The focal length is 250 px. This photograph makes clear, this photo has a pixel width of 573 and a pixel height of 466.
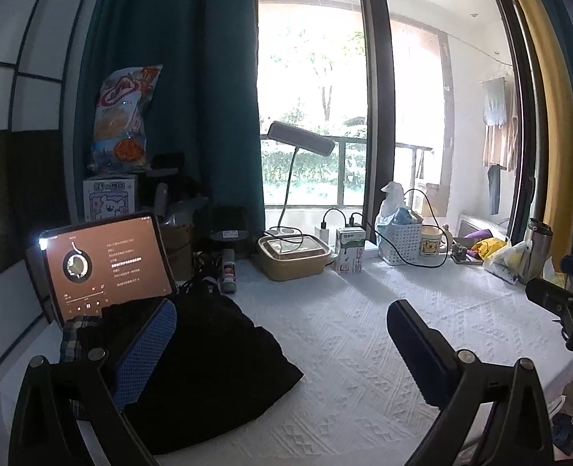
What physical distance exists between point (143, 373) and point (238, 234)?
0.467 m

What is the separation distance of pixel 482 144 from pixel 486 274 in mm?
1836

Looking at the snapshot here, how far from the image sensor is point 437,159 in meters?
2.081

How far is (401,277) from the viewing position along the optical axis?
567 millimetres

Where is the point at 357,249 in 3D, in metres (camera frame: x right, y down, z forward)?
(0.168, 0.038, 0.582)

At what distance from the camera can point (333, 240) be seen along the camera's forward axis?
670 mm

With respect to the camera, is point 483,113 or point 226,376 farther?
point 483,113

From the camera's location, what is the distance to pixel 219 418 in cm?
21.1

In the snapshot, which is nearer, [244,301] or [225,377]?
[225,377]

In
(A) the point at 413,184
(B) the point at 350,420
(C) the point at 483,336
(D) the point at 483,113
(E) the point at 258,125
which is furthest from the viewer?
(A) the point at 413,184

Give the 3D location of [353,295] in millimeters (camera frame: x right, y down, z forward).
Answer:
(139, 130, 506)

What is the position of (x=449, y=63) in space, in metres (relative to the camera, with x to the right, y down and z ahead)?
(1.601, -1.643, 1.654)

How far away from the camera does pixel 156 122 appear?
1.891 ft

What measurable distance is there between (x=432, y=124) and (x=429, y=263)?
80.73 inches

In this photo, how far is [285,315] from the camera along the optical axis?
1.442ft

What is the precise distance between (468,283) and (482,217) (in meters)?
2.008

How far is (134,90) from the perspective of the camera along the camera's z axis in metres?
0.473

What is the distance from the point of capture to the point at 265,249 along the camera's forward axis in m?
0.550

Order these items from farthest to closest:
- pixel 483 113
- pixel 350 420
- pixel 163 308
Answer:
pixel 483 113 → pixel 350 420 → pixel 163 308

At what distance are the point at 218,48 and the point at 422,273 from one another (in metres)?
0.730

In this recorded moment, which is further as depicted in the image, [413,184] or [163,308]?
[413,184]

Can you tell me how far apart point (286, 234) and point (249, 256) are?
0.119 metres

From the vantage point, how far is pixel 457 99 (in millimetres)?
1759
